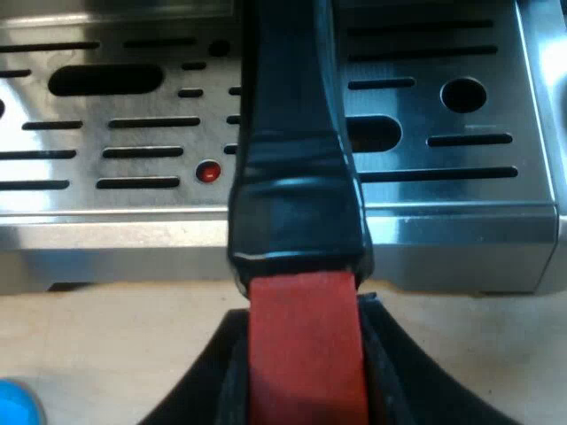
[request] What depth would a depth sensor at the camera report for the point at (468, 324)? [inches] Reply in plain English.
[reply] The depth is 9.7 in.
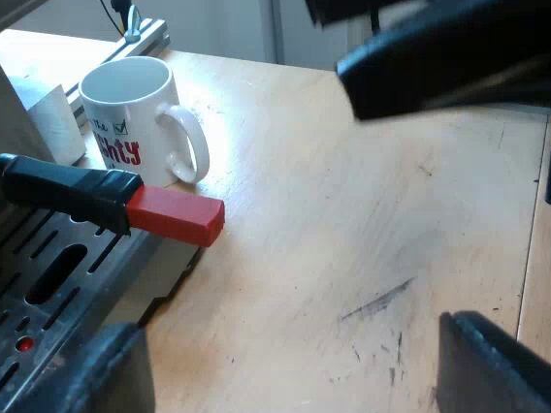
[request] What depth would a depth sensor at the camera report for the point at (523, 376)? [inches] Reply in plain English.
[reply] The depth is 3.4 in.
